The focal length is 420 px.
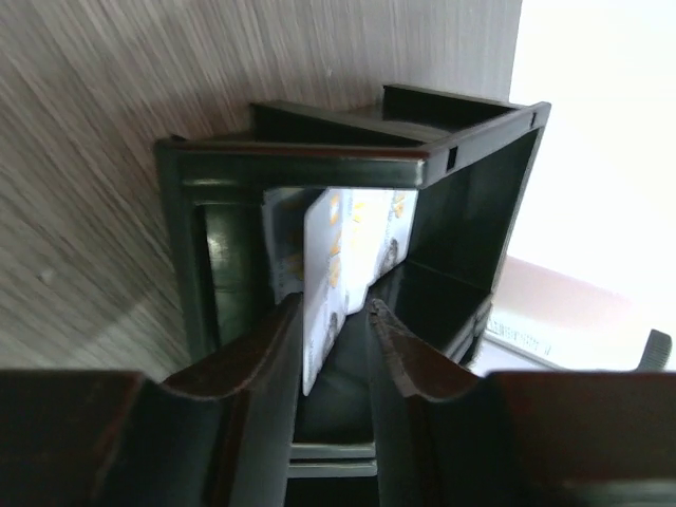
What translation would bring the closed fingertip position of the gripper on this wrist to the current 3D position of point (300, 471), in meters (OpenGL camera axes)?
(-0.012, -0.067, -0.010)

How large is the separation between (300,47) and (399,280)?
14.3 cm

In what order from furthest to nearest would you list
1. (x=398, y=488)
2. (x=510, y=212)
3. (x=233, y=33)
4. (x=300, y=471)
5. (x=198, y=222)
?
(x=510, y=212) → (x=300, y=471) → (x=233, y=33) → (x=198, y=222) → (x=398, y=488)

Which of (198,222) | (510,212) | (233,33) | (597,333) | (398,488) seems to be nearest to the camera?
(398,488)

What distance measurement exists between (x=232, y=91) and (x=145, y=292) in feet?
0.245

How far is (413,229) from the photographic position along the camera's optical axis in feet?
0.867

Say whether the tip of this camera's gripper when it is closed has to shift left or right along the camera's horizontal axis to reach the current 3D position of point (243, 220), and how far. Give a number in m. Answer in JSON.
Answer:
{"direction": "left", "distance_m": 0.022}

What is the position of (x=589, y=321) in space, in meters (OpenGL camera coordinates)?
(0.155, -0.043, -0.254)

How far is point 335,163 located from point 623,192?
0.456m

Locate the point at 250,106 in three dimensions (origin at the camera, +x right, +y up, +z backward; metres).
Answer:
(-0.032, 0.053, -0.149)

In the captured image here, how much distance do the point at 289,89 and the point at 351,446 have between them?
140 mm

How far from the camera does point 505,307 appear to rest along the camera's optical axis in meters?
0.276

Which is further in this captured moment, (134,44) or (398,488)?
(134,44)

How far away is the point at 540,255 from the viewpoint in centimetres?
56.5

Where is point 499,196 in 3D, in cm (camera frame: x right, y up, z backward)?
(8.6, 3.0, -22.3)

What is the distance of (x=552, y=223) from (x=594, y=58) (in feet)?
0.677

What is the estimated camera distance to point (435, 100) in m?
0.192

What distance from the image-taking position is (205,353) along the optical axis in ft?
0.432

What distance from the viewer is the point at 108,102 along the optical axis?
0.110 m

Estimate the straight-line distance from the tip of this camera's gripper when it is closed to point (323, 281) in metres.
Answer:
0.021

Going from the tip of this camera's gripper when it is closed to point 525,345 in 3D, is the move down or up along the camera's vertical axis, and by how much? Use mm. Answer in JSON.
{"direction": "down", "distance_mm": 50}

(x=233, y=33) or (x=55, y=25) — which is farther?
(x=233, y=33)

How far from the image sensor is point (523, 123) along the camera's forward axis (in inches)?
6.59

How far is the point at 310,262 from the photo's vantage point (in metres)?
0.150

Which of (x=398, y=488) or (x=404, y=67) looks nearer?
(x=398, y=488)

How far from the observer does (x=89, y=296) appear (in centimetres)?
12.4

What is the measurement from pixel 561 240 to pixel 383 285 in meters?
0.385
